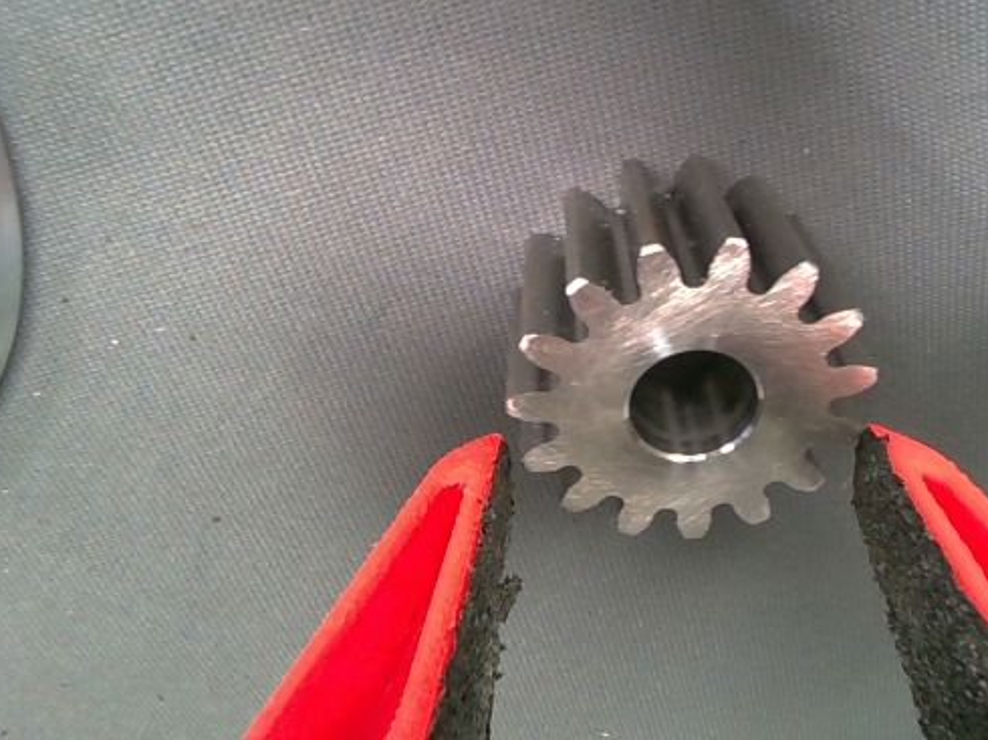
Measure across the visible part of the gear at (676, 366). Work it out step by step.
Real size ≈ 4.4 cm
Endpoints: (564, 203), (767, 497)
Size in pixels = √((767 − 564)² + (497 − 203)²) = 357 px
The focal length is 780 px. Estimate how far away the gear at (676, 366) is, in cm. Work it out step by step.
Depth = focal length × real size / size in pixels = 780 × 4.4 / 357 = 9.6 cm
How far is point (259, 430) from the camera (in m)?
0.11
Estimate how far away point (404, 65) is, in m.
0.09
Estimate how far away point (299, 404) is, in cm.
11.2
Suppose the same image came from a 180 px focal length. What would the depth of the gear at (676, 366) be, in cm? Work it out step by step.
Depth = focal length × real size / size in pixels = 180 × 4.4 / 357 = 2.2 cm
